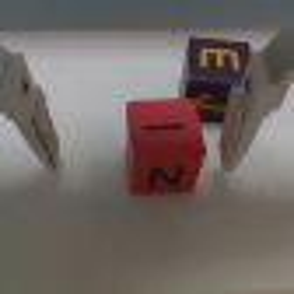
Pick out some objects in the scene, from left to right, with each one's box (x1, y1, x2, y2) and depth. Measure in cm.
1. red letter cube: [126, 98, 206, 196], 15.7 cm
2. purple letter cube: [182, 38, 252, 122], 19.3 cm

